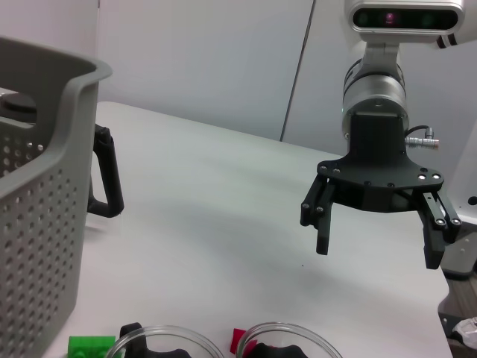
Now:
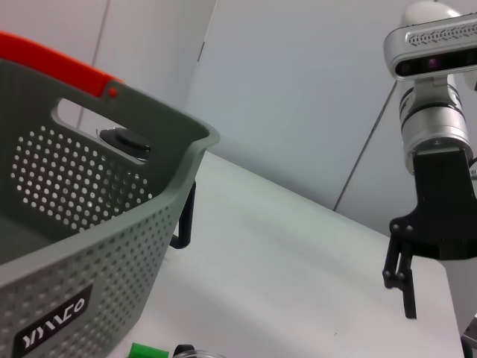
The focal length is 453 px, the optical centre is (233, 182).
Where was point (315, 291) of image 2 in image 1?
[272, 229]
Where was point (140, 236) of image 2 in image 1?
[28, 214]
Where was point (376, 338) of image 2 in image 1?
[342, 261]
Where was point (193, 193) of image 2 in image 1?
[111, 151]
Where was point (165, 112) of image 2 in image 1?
[40, 56]
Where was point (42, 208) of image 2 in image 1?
out of view
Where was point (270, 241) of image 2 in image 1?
[216, 187]
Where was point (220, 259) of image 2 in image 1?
[164, 218]
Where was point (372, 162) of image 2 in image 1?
[308, 84]
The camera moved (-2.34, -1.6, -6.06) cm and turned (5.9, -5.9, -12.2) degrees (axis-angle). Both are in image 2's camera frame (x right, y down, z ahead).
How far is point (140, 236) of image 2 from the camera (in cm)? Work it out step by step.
In image 1: (28, 214)
Lens distortion: small
Corrected for the turn = (28, 214) rotated by (-5.9, 5.9, 12.2) degrees = (73, 221)
Shift in x = 73 − 140 = -67 px
Pixels from centre = 73 − 233 = -160 px
Depth = (focal length × move right − pixels from centre × move ahead) / shift = (453 × (-2.34) − (-160) × (-6.06)) / (-67) = (-1060.02 − 969.6) / (-67) = -2029.62 / (-67) = 30.3 cm
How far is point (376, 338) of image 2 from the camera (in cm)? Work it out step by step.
In image 1: (342, 261)
Lens distortion: small
Corrected for the turn = (342, 261) rotated by (-5.9, 5.9, 12.2) degrees = (370, 341)
Shift in x = 370 − 376 = -6 px, too small to triangulate
Depth ≈ 54.6 cm
